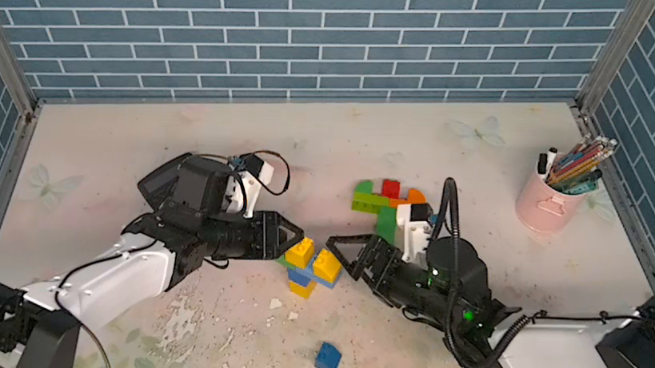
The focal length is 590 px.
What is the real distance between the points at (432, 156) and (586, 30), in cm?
38.4
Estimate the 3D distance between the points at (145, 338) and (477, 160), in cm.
70.4
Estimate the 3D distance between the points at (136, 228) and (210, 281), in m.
0.33
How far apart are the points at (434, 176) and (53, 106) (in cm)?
79.2
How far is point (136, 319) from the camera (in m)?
0.93
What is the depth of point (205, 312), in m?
0.94
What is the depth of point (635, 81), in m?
1.12
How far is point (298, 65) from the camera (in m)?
1.20
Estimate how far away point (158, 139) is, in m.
1.17
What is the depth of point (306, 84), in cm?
124.4
